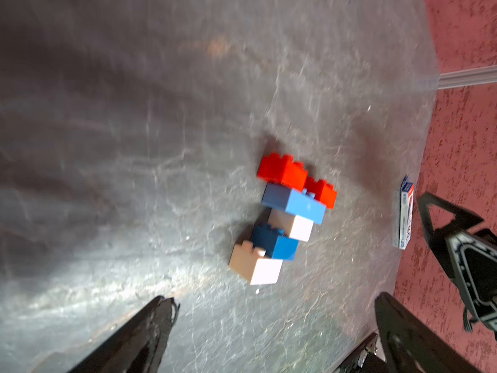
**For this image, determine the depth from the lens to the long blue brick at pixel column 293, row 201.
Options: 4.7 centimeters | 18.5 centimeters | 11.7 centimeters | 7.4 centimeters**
18.5 centimeters

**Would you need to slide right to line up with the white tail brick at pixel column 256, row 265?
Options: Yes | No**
No

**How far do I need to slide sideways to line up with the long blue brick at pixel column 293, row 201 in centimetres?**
1.9 centimeters to the right.

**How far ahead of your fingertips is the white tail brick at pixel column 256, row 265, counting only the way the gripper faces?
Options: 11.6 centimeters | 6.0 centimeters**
6.0 centimeters

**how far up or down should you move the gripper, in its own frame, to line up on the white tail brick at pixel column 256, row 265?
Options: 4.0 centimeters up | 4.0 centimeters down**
4.0 centimeters down

